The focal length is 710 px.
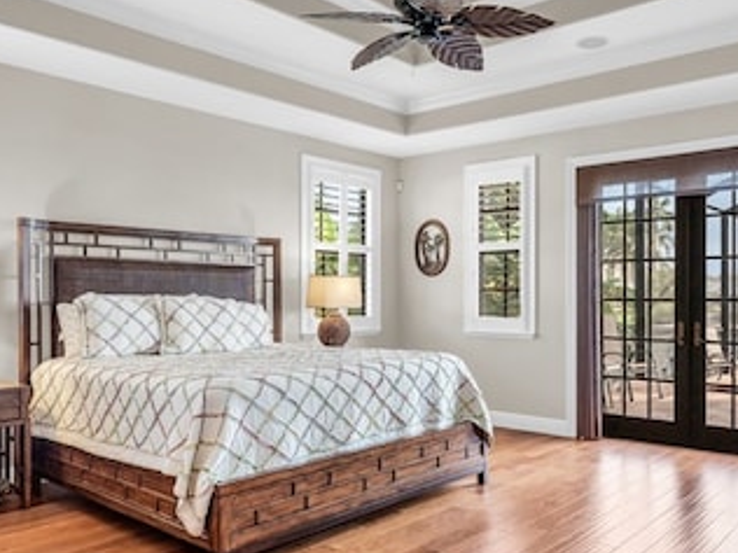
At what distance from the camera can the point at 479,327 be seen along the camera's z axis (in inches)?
256

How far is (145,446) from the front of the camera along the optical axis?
341 cm

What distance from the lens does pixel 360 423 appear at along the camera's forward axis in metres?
3.65

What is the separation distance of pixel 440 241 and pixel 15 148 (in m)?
3.65

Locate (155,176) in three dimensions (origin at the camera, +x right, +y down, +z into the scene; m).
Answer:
(-1.54, -0.72, 5.31)

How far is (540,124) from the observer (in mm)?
5812

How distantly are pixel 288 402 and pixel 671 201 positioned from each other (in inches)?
149

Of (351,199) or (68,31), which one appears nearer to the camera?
(68,31)

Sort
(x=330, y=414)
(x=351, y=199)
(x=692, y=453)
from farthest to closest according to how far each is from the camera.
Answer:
(x=351, y=199) → (x=692, y=453) → (x=330, y=414)

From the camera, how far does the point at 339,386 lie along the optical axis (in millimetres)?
3558

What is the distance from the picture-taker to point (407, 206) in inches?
280

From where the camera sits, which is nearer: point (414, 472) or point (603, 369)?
point (414, 472)

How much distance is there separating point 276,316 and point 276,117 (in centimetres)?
160

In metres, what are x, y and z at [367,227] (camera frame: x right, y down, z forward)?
(0.01, -0.47, 6.87)

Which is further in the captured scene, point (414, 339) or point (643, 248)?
point (414, 339)

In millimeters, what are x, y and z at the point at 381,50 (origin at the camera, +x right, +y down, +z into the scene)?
(81, -1227, 3893)

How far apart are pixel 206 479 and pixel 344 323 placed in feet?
9.86

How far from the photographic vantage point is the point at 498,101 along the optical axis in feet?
18.7

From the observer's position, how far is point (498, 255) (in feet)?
21.0

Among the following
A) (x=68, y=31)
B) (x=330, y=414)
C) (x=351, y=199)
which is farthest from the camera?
(x=351, y=199)

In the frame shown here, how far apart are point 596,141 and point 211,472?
4.22 meters

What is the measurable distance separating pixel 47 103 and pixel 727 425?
5344 mm

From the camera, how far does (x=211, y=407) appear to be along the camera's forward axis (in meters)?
3.11
